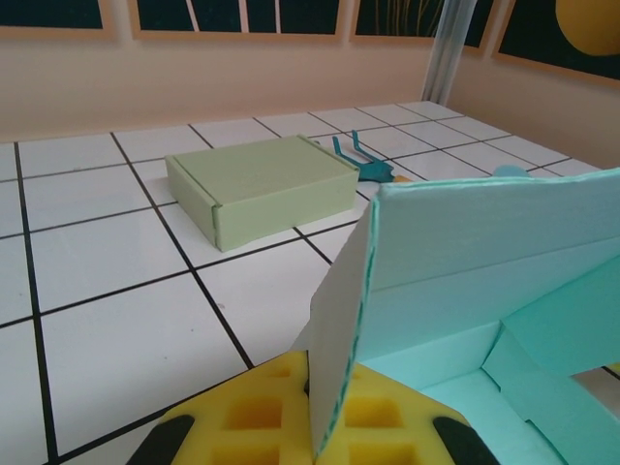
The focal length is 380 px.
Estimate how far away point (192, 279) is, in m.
0.278
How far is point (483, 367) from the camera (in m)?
0.220
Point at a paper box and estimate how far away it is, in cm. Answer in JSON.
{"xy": [472, 290], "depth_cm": 12.2}
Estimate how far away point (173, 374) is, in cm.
21.3
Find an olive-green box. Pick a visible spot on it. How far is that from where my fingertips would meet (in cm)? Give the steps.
Where the fingertips would meet: pixel (313, 374), depth ≈ 9.4 cm
Olive-green box: pixel (246, 193), depth ≈ 30.7 cm
Ahead = object depth - fingertip depth = 30.7 - 9.4 = 21.3 cm
Right of the fingertips ≈ -5.1 cm
Down from the fingertips ≈ -6.7 cm
Distance = √(ahead² + right² + down²) = √(21.3² + (-5.1)² + (-6.7)²) = 22.9 cm
